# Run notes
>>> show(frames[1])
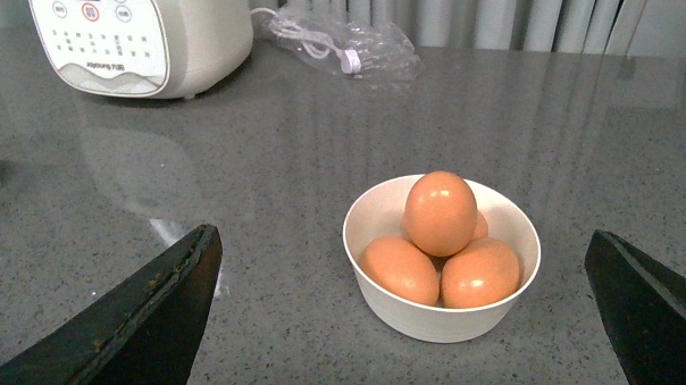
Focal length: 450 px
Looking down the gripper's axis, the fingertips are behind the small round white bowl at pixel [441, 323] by 0.082 m.
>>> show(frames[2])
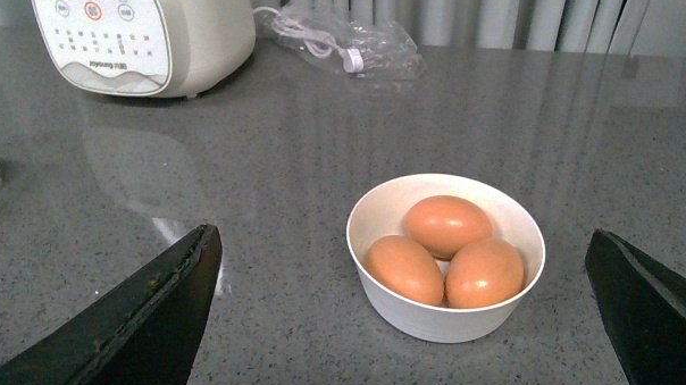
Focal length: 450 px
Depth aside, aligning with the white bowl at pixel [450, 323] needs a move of 0.039 m right and 0.131 m down.
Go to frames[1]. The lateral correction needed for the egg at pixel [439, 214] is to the right.
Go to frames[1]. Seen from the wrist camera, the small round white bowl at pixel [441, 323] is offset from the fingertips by 0.035 m right.
